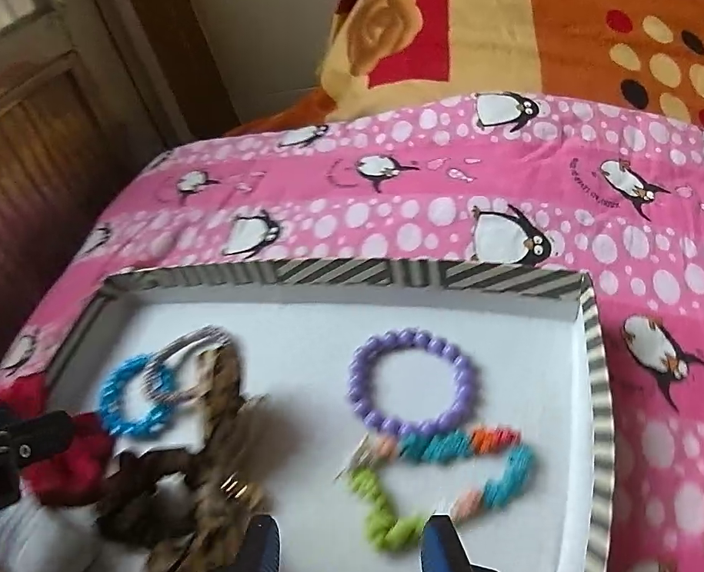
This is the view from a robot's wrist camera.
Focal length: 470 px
Question: Checking: how far is the spot at pixel (563,29) from the spot at pixel (79,449) in millimeters?
Answer: 527 mm.

Question: The spot at pixel (563,29) is how far from the camera in millimeters?
Answer: 386 mm.

Question: Tell me how far into the scene the spot at pixel (483,371) sits, measured from the camera. Give it in millimeters.
Answer: 237 mm.

Question: Of the spot at pixel (494,242) and the spot at pixel (141,510), which lies nearer to the camera?
Answer: The spot at pixel (141,510).

Question: Please compare the spot at pixel (79,449) and the spot at pixel (10,227) and say which is nearer to the camera.
Answer: The spot at pixel (79,449).

